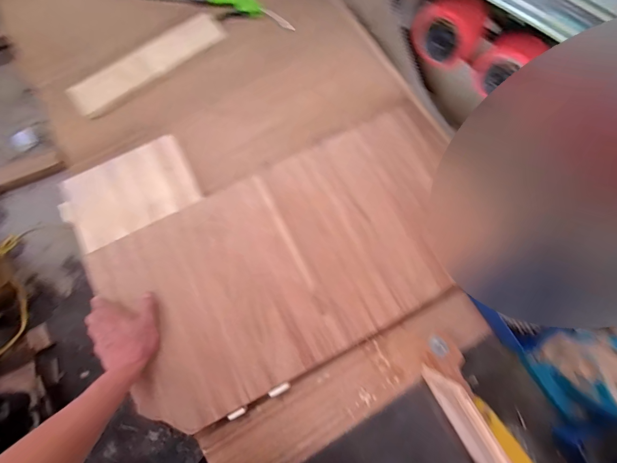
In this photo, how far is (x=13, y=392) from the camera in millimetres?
1062

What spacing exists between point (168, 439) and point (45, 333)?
70.2 cm

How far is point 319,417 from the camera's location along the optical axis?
1.809 ft

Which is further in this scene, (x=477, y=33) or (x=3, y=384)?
(x=3, y=384)

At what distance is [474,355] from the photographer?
600 mm

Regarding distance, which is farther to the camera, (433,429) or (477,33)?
(433,429)

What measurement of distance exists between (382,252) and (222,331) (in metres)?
0.343

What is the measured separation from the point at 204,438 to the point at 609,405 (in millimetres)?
655

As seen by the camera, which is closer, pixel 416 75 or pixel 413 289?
pixel 413 289

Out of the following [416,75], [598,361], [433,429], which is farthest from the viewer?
[416,75]

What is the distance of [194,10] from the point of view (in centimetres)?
75.7

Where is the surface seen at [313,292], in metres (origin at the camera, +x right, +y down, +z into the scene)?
(0.010, 0.117, 0.569)

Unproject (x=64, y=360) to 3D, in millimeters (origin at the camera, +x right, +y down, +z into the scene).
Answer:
(-1056, 559, 1289)

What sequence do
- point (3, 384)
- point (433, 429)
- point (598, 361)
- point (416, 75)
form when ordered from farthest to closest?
point (3, 384) > point (416, 75) > point (433, 429) > point (598, 361)

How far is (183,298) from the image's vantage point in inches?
22.51

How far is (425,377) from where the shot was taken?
0.562 metres

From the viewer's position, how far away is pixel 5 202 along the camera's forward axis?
1427mm

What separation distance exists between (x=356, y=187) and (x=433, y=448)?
0.513 meters

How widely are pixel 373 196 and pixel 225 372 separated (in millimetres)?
441

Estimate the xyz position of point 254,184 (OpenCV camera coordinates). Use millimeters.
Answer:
(-110, -96, 612)

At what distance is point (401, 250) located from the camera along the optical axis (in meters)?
0.588

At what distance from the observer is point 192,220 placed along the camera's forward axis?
0.603 m

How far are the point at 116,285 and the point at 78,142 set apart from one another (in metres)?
0.351
